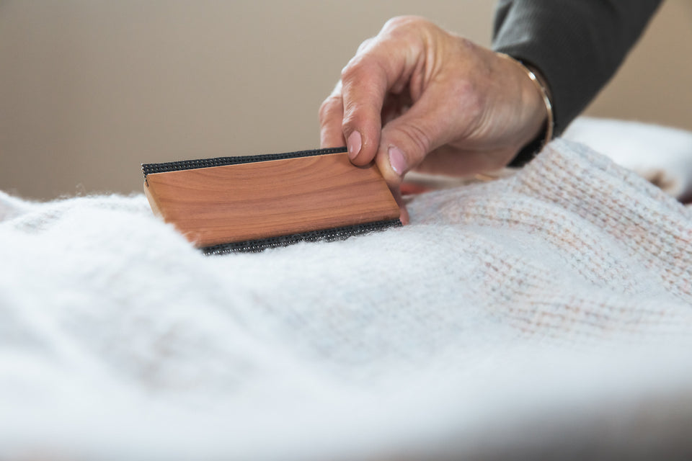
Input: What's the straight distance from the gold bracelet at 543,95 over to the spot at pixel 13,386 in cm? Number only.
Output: 30.2
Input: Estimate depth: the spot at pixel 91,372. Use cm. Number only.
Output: 22.0
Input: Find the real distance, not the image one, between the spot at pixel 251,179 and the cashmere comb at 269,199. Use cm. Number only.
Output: 0.9
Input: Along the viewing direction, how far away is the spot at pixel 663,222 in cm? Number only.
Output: 30.8
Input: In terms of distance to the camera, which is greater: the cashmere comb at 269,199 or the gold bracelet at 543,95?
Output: gold bracelet
